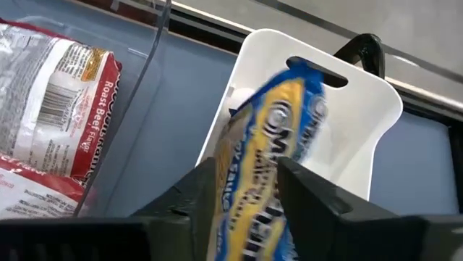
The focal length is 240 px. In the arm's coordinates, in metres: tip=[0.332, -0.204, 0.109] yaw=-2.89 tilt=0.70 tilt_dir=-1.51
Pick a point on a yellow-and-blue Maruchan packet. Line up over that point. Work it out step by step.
Yellow-and-blue Maruchan packet: pixel (268, 156)
Spot straight below the gripper: (251, 171)
Error right in the picture ≈ 0.008 m
Error up in the picture ≈ 0.007 m
Picture right, in the arm's axes = (cos(yaw), sin(yaw)) = (cos(-2.89), sin(-2.89)) = (-0.969, -0.249)
Picture up, in the arm's axes = (-sin(yaw), cos(yaw)) = (0.249, -0.969)
Move = error right · picture right + error up · picture up = 0.008 · (-0.969, -0.249) + 0.007 · (0.249, -0.969) = (-0.006, -0.009) m
New position = tip + move = (0.332, -0.204) + (-0.006, -0.009) = (0.326, -0.213) m
Length of the move = √((-0.006)² + (-0.009)²) = 0.011 m
Lined up before moving (within 0.02 m)? 0.011 < 0.02, so yes
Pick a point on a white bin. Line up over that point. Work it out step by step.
White bin: pixel (362, 124)
Spot straight below the gripper: (251, 171)
Error right in the picture ≈ 0.115 m
Error up in the picture ≈ 0.053 m
Picture right, in the arm's axes = (cos(yaw), sin(yaw)) = (cos(-2.89), sin(-2.89)) = (-0.969, -0.249)
Picture up, in the arm's axes = (-sin(yaw), cos(yaw)) = (0.249, -0.969)
Move = error right · picture right + error up · picture up = 0.115 · (-0.969, -0.249) + 0.053 · (0.249, -0.969) = (-0.098, -0.080) m
New position = tip + move = (0.332, -0.204) + (-0.098, -0.080) = (0.234, -0.284) m
Length of the move = √((-0.098)² + (-0.080)²) = 0.127 m
Lined up before moving (within 0.02 m)? 0.127 ≥ 0.02, so no
